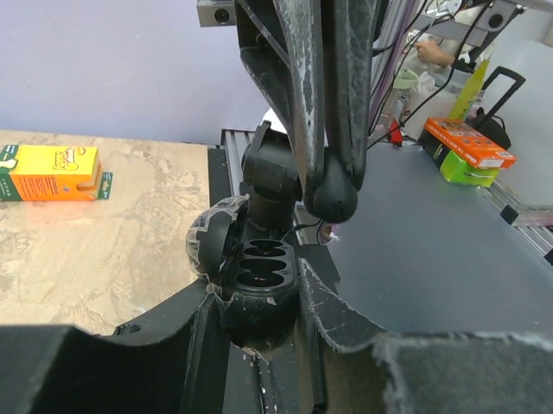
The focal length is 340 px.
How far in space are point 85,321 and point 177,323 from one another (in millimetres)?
329

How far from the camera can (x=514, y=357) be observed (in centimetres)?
3.2

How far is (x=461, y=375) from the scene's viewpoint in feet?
0.103

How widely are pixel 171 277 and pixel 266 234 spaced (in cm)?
13.7

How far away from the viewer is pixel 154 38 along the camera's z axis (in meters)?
0.571

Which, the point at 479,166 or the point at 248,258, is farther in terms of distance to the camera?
the point at 479,166

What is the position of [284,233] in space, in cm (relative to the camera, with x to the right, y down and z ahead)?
(0.4, 3.3, 47.7)

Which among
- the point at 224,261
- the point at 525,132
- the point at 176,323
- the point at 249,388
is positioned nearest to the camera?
the point at 176,323

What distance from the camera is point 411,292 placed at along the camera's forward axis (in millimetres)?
447

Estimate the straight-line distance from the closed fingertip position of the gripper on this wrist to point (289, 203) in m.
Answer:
0.300

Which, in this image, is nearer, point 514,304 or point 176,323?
point 176,323

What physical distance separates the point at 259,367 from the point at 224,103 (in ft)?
1.661

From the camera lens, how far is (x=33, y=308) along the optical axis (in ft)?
1.115

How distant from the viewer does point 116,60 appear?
58.2 centimetres

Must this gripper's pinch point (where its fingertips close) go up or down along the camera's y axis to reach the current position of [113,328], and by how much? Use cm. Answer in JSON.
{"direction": "down", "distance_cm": 9.7}

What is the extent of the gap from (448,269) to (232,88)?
19.62 inches

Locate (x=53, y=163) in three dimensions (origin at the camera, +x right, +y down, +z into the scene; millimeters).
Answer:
(-311, -63, 452)

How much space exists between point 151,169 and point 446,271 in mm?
495

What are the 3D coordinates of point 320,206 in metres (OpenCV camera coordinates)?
(0.011, -0.001, 0.095)

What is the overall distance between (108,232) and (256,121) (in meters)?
0.387

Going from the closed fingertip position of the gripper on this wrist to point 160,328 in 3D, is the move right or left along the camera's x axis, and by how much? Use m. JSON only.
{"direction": "left", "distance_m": 0.018}

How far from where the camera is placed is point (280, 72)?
0.130 meters

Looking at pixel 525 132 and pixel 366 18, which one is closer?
pixel 366 18

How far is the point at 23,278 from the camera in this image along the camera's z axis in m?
0.364

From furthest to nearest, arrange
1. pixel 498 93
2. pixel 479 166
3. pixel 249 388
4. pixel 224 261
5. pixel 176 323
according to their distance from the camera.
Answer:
pixel 498 93 > pixel 479 166 > pixel 249 388 > pixel 224 261 > pixel 176 323

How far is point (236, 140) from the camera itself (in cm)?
69.2

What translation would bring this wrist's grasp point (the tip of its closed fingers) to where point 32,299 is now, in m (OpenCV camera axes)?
(-0.252, 0.070, 0.199)
